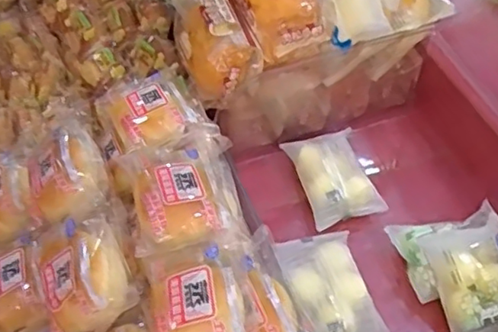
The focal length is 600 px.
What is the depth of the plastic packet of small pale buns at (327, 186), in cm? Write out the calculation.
Endpoints: (280, 145), (387, 210)
Real size ≈ 15.1 cm
Apparent size = √((387 - 280)² + (210 - 145)²) = 125 px
Distance from the camera = focal length · real size / apparent size = 600 · 15.1 / 125 = 72.5 cm
